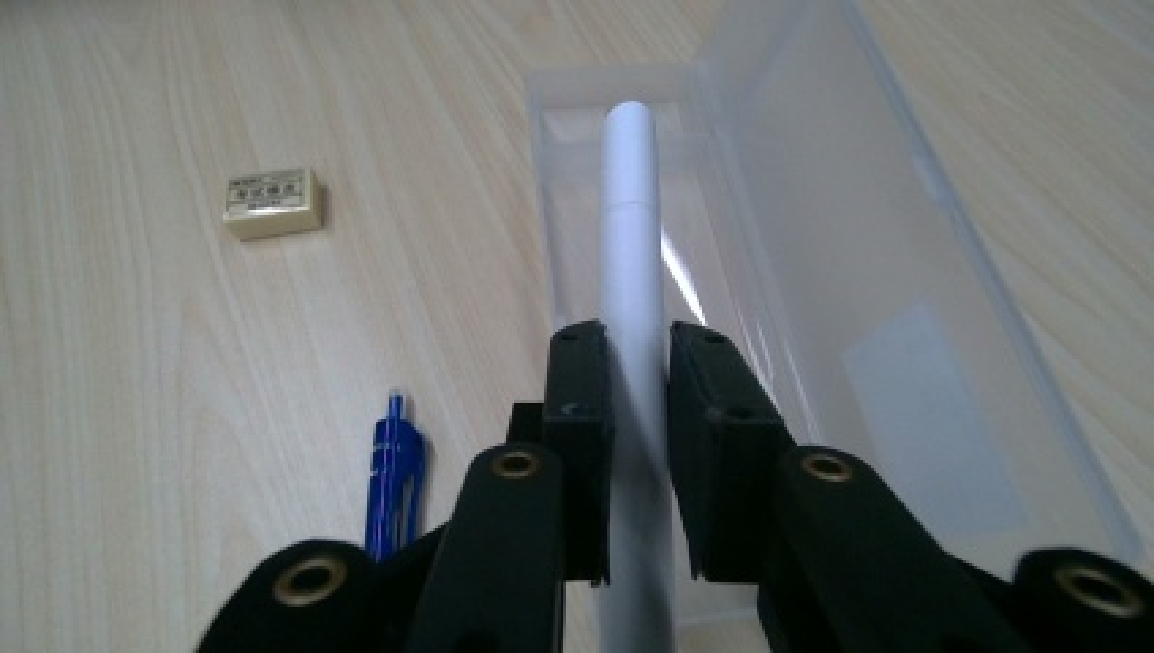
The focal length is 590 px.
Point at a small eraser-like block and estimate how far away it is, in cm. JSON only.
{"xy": [273, 197], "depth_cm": 22.0}
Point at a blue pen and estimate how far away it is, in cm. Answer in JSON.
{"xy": [398, 447], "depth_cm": 18.2}
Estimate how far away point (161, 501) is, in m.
0.181
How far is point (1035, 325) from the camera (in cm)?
22.0
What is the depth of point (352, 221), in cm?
23.2
